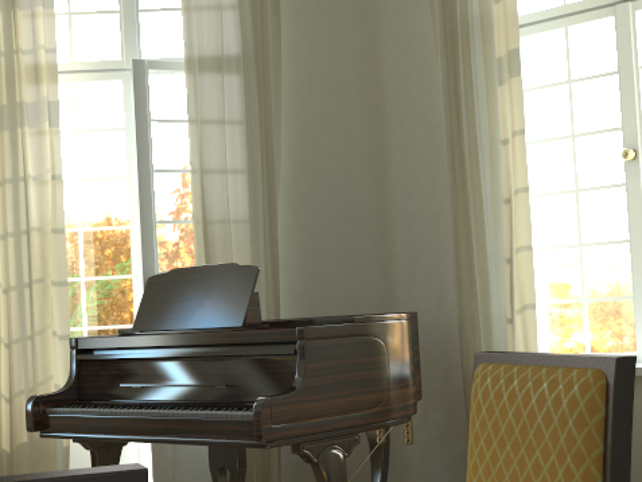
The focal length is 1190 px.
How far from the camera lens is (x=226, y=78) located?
21.8ft

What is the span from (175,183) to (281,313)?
0.96m

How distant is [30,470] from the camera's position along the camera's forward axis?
21.3ft

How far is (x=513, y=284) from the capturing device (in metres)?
5.86

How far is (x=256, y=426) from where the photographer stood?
430 cm

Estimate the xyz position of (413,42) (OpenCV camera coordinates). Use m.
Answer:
(0.52, -1.10, 6.63)

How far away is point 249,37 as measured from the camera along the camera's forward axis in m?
6.64

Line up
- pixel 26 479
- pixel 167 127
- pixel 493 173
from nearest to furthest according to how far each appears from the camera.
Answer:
1. pixel 26 479
2. pixel 493 173
3. pixel 167 127

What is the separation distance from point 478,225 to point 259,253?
1.24 meters

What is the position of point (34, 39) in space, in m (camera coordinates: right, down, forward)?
(-1.57, -1.10, 6.60)

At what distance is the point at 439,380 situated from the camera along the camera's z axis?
650 centimetres

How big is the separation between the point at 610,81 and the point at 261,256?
2085 mm

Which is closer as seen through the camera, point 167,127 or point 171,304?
point 171,304

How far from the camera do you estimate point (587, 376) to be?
7.84 feet

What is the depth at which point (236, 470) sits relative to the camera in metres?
5.10

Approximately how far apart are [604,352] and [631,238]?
2.01 feet

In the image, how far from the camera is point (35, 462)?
6488 millimetres

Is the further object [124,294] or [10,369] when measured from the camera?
[124,294]

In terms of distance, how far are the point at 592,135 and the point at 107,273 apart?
114 inches

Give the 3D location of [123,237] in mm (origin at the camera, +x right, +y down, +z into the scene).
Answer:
(-1162, -19, 7042)

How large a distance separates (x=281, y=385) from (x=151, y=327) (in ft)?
2.91

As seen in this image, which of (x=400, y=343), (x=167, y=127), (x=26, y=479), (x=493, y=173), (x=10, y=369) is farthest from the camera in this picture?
(x=167, y=127)

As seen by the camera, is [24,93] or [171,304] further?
[24,93]
